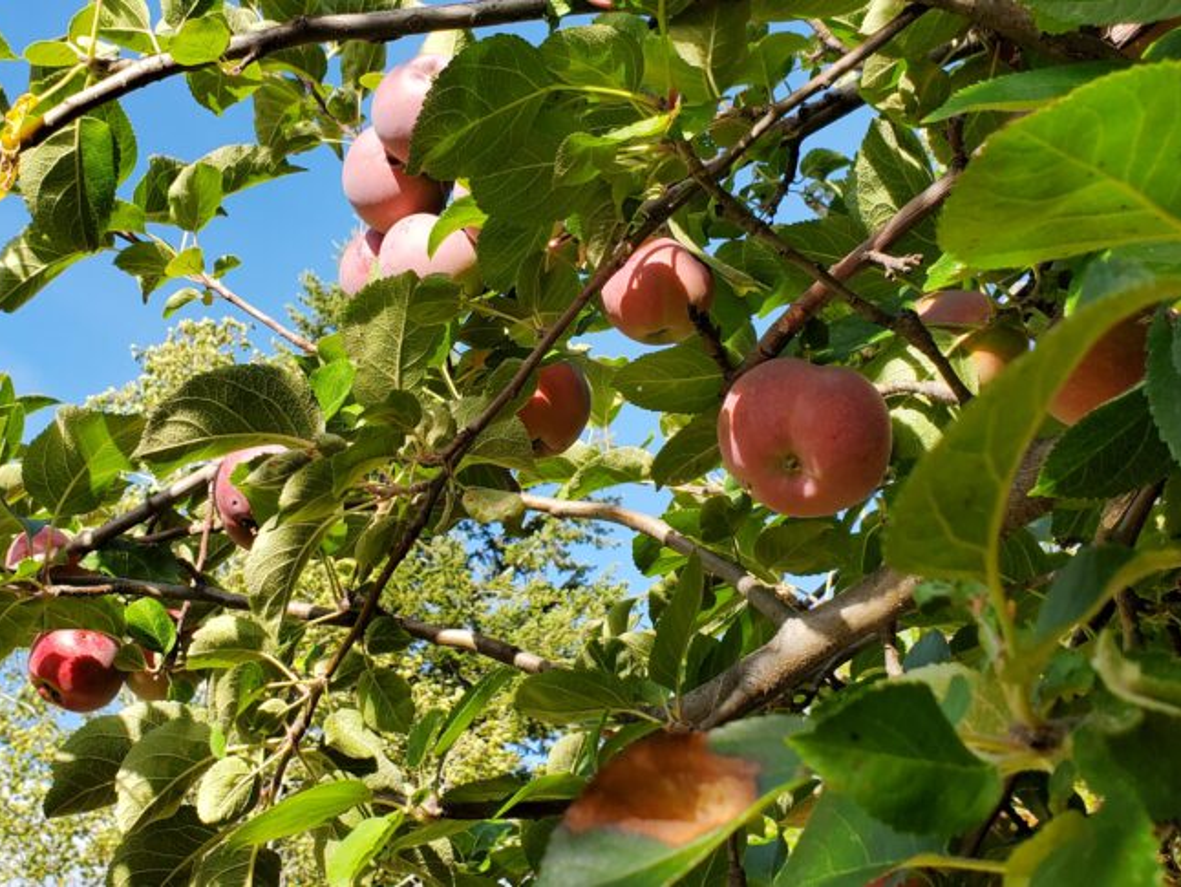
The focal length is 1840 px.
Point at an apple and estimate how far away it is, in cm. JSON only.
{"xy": [805, 436], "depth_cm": 72.2}
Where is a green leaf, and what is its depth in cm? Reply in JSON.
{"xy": [993, 450], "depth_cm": 38.9}
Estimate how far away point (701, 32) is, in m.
0.664
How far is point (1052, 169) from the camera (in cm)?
41.0
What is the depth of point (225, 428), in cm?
73.0
